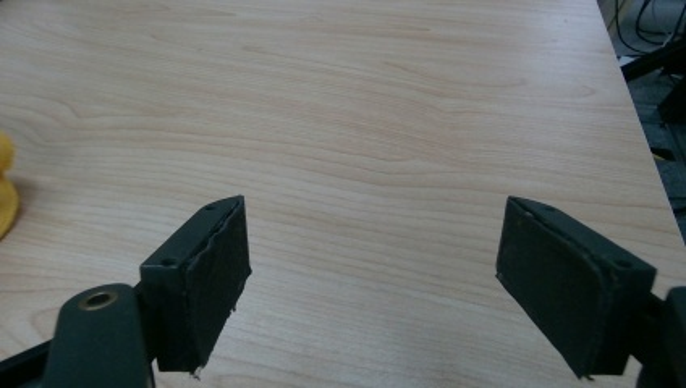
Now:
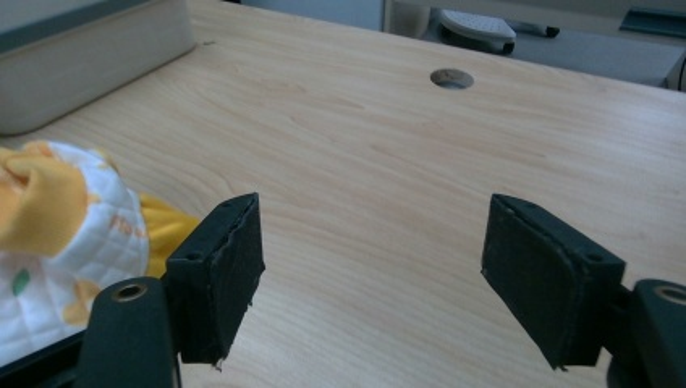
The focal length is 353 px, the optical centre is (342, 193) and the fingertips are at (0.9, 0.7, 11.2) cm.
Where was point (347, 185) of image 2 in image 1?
[213, 87]
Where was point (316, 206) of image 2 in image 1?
[177, 112]
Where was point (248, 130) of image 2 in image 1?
[98, 54]
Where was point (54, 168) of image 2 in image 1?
out of view
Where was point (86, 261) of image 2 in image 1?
out of view
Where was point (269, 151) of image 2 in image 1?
[123, 70]
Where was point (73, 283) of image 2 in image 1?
out of view
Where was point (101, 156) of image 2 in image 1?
out of view
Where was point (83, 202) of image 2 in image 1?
out of view
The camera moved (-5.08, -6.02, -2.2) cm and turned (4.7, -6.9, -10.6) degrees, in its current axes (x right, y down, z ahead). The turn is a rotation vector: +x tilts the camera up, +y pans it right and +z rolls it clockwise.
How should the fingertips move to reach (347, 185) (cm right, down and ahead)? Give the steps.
Same point in image 1: (213, 87)
Lens distortion: small
Corrected for the turn = (213, 87) rotated by (-4.7, 6.9, 10.6) degrees = (279, 104)
Parallax in y = 104 - 185 = -81 px
Pixels from centre = 104 - 193 = -89 px
Depth = (focal length * move down - pixels from centre * move ahead) / parallax = (353 * (-6.02) - (-89) * (-2.2)) / (-81) = (-2125.06 - 195.8) / (-81) = -2320.86 / (-81) = 28.7 cm
Right of the camera = (x - centre x) * depth / focal length = (347 - 342) * 28.7 / 353 = 0.4 cm
Down from the camera = (y - centre y) * depth / focal length = (185 - 193) * 28.7 / 353 = -0.7 cm
Offset = (right, down, depth) - fingertips = (0.4, -0.7, 28.7) - (0.9, 0.7, 11.2) = (-0.5, -1.4, 17.5) cm
Would closing now pinch that exact spot? no
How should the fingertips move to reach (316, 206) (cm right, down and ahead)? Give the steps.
Same point in image 1: (177, 112)
Lens distortion: small
Corrected for the turn = (177, 112) rotated by (-4.7, 6.9, 10.6) degrees = (242, 121)
Parallax in y = 121 - 206 = -85 px
Pixels from centre = 121 - 193 = -72 px
Depth = (focal length * move down - pixels from centre * move ahead) / parallax = (353 * (-6.02) - (-72) * (-2.2)) / (-85) = (-2125.06 - 158.4) / (-85) = -2283.46 / (-85) = 26.9 cm
Right of the camera = (x - centre x) * depth / focal length = (316 - 342) * 26.9 / 353 = -2.0 cm
Down from the camera = (y - centre y) * depth / focal length = (206 - 193) * 26.9 / 353 = 1.0 cm
Offset = (right, down, depth) - fingertips = (-2.0, 1.0, 26.9) - (0.9, 0.7, 11.2) = (-2.9, 0.3, 15.7) cm
Would closing now pinch that exact spot? no
